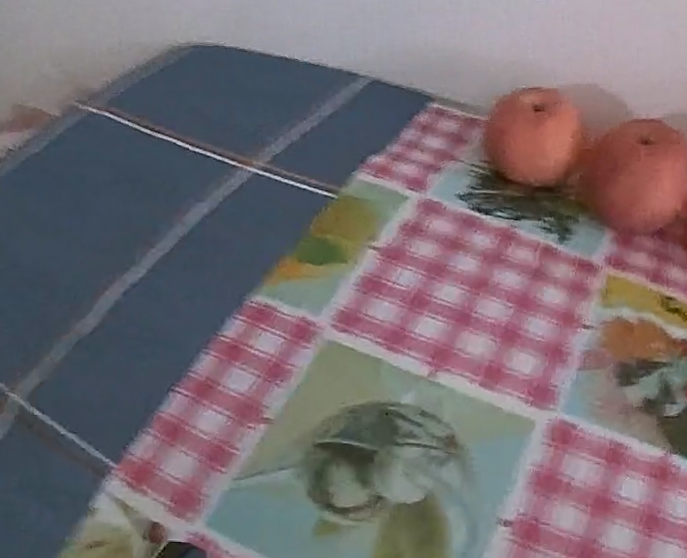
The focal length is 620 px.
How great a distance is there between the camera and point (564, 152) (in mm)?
382

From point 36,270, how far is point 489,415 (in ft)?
0.935

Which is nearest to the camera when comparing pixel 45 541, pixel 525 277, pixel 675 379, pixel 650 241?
pixel 45 541

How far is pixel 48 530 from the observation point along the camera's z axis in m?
0.239

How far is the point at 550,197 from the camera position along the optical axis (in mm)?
409

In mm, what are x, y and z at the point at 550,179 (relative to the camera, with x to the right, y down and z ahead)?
(137, -69, 396)

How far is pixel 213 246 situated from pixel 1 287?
0.466 ft

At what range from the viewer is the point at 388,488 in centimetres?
25.5

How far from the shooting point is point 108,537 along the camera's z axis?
0.238 metres

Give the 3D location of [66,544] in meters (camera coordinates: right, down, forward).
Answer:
(-0.127, 0.109, 0.234)

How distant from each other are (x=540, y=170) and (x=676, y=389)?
17.4 cm

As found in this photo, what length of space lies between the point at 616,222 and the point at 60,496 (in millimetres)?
360

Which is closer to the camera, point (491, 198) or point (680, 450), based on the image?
point (680, 450)

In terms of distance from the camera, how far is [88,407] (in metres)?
0.285

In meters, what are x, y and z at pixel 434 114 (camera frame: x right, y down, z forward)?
(0.069, -0.133, 0.480)

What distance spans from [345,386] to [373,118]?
0.828ft

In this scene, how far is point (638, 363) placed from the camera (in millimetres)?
296

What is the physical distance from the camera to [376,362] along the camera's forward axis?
0.994 ft

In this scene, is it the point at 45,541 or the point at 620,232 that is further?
the point at 620,232

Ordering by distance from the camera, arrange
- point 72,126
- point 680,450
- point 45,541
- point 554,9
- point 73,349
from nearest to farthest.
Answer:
point 45,541, point 680,450, point 73,349, point 554,9, point 72,126

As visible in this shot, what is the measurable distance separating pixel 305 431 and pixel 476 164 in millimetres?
243

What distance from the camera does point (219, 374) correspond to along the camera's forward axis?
0.300m

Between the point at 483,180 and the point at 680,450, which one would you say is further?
the point at 483,180
